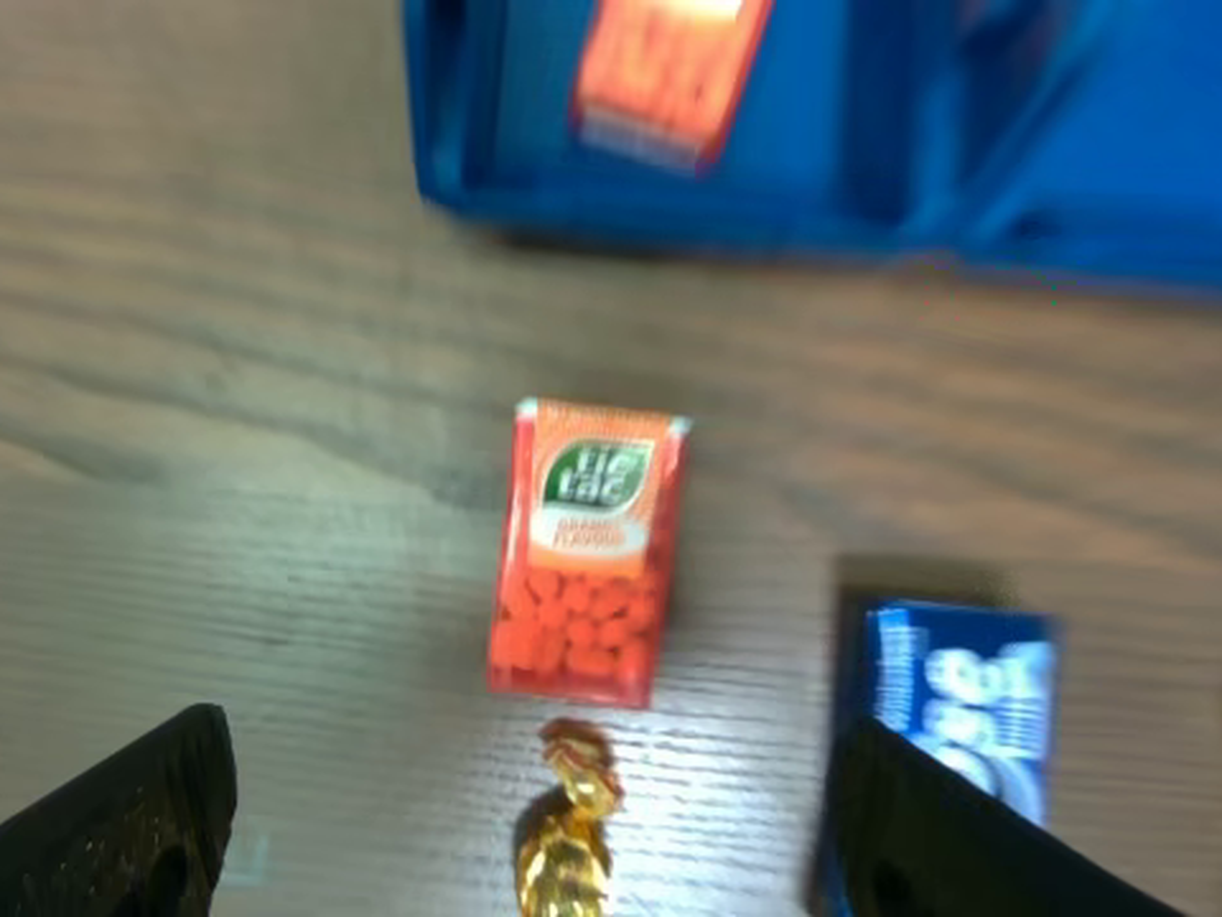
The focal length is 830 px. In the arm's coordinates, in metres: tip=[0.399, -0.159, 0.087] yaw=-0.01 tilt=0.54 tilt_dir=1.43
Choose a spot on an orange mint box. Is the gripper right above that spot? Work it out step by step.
Orange mint box: at (586, 554)
Where the gripper would land: (509, 655)
Offset right in the picture: about 0.016 m
Offset up in the picture: about 0.022 m
Picture right, in the arm's axes = (cos(yaw), sin(yaw)) = (cos(-0.01), sin(-0.01)) = (1.000, -0.010)
Picture up, in the arm's axes = (-sin(yaw), cos(yaw)) = (0.010, 1.000)
Move = offset right * picture right + offset up * picture up = 0.016 * (1.000, -0.010) + 0.022 * (0.010, 1.000) = (0.016, 0.022) m
New position = tip + move = (0.399, -0.159) + (0.016, 0.022) = (0.415, -0.137) m
Distance to move = sqrt(0.016^2 + 0.022^2) = 0.027 m
Lined up (within 0.02 m)? 0.027 >= 0.02, so no
